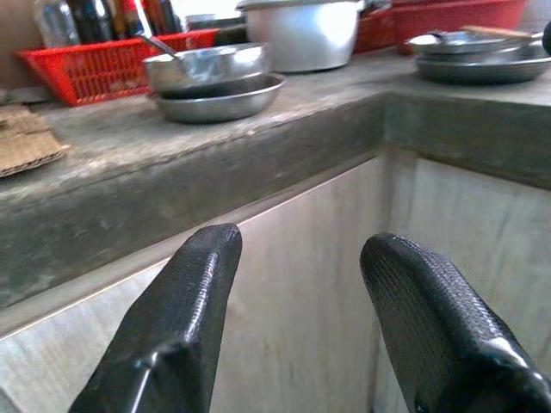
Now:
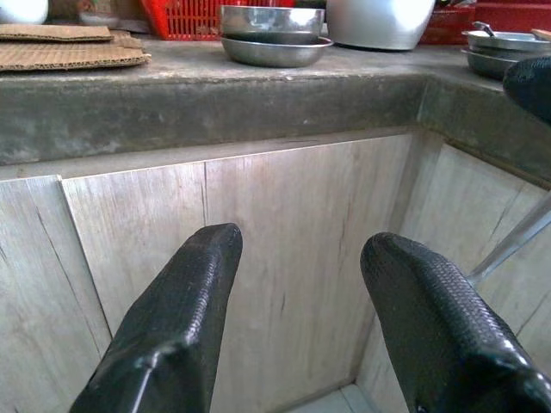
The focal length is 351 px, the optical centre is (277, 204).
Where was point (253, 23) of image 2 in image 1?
[190, 76]
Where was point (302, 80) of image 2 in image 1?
[265, 131]
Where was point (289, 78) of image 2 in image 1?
[251, 133]
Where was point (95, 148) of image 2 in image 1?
[18, 292]
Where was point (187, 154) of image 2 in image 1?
[148, 256]
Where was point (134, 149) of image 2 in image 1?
[77, 273]
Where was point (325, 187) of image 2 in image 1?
[311, 237]
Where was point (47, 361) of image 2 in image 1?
out of view
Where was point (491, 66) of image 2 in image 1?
[450, 71]
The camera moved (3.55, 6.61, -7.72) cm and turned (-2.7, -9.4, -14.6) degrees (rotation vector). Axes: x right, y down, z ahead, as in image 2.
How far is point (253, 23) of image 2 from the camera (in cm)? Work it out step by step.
Match in image 1: (190, 76)
Lens distortion: small
Corrected for the turn = (190, 76) rotated by (2.7, 9.4, 14.6) degrees = (284, 49)
Parallax in x = 284 - 253 = 31 px
Pixels from centre = 284 - 277 = 7 px
Depth = (focal length × move right - pixels from centre × move ahead) / parallax = (351 × 3.55 - 7 × (-7.72)) / 31 = (1246.05 - (-54.04)) / 31 = 1300.09 / 31 = 41.9 cm
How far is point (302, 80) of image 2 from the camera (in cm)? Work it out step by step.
Match in image 1: (265, 131)
Lens distortion: small
Corrected for the turn = (265, 131) rotated by (2.7, 9.4, 14.6) degrees = (344, 119)
Parallax in x = 344 - 302 = 42 px
Pixels from centre = 344 - 277 = 67 px
Depth = (focal length × move right - pixels from centre × move ahead) / parallax = (351 × 3.55 - 67 × (-7.72)) / 42 = (1246.05 - (-517.24)) / 42 = 1763.29 / 42 = 42.0 cm
